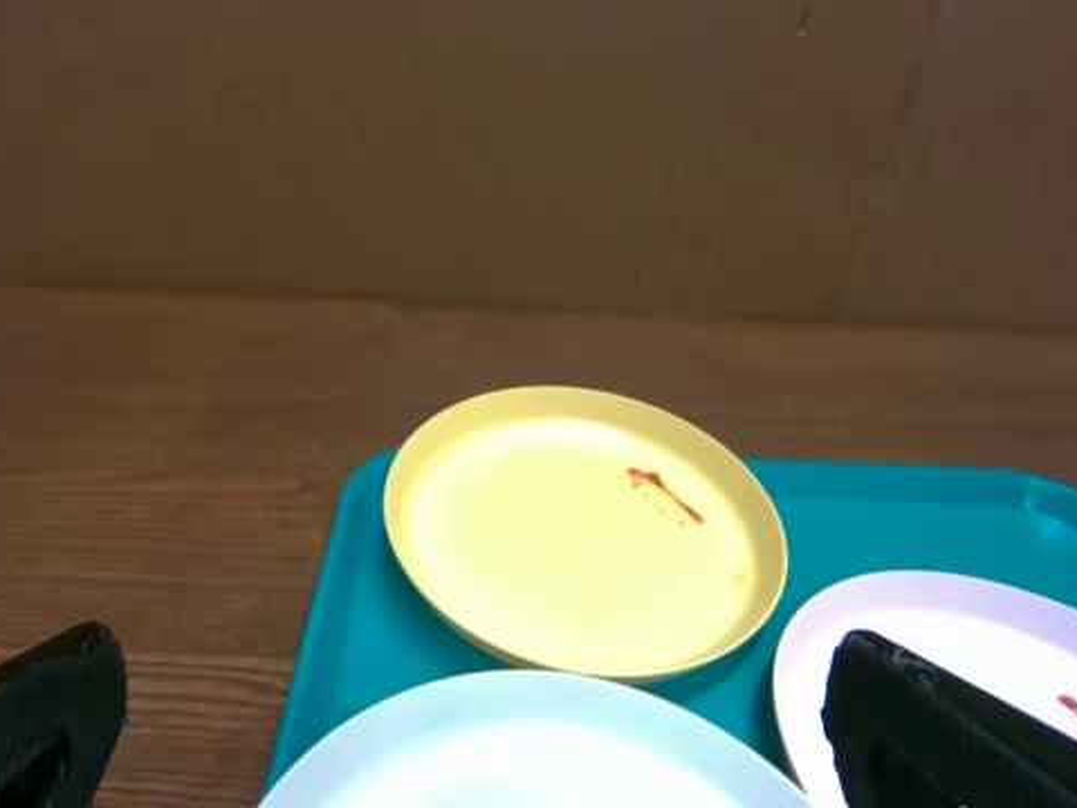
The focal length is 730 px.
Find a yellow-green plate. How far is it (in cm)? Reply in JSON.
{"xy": [584, 528], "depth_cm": 36.4}
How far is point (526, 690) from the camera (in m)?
0.26
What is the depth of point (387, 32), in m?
0.52
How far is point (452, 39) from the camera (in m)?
0.52
